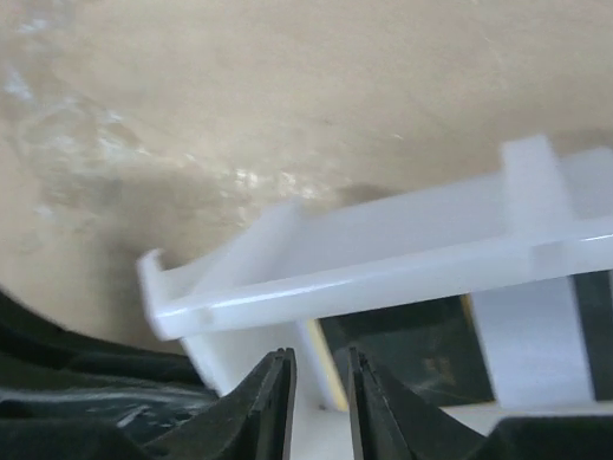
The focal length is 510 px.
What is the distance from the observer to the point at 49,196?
0.981ft

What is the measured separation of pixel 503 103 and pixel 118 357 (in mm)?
193

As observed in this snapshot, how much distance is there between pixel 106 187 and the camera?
0.924 feet

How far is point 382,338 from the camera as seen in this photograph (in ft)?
0.655

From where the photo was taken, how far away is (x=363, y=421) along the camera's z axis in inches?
4.48

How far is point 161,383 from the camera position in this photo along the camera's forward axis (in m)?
0.217

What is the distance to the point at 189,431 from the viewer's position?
0.275 ft

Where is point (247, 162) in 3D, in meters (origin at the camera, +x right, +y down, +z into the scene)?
(-0.028, -0.032, 0.247)

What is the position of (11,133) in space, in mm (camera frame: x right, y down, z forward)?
(-169, -55, 302)

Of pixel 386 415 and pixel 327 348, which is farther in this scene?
pixel 327 348

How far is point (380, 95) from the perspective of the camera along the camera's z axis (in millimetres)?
217

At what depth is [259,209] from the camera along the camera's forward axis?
24.8 cm

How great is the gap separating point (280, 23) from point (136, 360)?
0.529 feet

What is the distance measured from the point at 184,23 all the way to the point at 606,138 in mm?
191

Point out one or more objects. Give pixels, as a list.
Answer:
- white tray (480, 247)
- cards (415, 349)

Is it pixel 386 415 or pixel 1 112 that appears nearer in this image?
pixel 386 415

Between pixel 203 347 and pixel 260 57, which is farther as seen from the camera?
pixel 260 57

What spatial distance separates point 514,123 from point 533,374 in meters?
0.096
